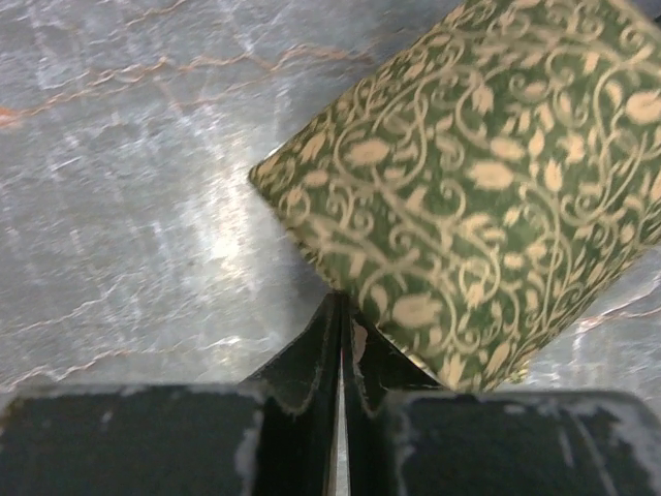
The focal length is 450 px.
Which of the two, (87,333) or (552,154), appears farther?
(87,333)

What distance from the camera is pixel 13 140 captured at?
0.462ft

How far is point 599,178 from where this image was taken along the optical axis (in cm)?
8.7

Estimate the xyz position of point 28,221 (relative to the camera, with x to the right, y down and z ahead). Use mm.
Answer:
(-97, -9, 146)

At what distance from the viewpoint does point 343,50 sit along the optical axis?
0.446 ft

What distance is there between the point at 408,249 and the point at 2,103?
13.3cm

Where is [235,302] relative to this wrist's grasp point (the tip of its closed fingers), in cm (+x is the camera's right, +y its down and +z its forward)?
(-3.5, -0.1, 0.3)

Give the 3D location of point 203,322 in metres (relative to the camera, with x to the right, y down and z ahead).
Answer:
(-0.043, 0.025, 0.153)

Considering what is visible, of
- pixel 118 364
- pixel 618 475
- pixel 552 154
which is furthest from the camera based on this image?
pixel 118 364

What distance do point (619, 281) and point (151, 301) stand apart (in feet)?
0.529

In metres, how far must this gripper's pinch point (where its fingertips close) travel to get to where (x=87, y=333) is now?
0.087

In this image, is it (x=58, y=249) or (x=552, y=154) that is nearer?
(x=552, y=154)

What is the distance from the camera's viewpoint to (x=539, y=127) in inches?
3.38

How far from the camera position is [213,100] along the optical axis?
0.139m

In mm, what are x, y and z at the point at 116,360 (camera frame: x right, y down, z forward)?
(-74, 39, 156)

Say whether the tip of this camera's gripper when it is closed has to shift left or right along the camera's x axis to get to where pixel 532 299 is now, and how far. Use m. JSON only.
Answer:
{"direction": "right", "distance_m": 0.039}

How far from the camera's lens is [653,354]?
157mm

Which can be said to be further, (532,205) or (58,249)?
(58,249)

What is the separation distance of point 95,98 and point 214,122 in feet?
0.120

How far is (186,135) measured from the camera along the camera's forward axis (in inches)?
5.54

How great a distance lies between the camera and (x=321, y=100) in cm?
13.9

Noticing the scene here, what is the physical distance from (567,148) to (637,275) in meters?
0.094

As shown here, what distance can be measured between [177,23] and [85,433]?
0.435 feet

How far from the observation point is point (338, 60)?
0.137 metres

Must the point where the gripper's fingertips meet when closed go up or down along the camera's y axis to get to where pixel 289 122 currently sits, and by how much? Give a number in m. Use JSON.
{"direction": "up", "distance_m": 0.058}

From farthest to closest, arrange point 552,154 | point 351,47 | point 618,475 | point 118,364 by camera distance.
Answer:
1. point 118,364
2. point 351,47
3. point 552,154
4. point 618,475

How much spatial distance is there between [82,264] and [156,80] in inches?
2.53
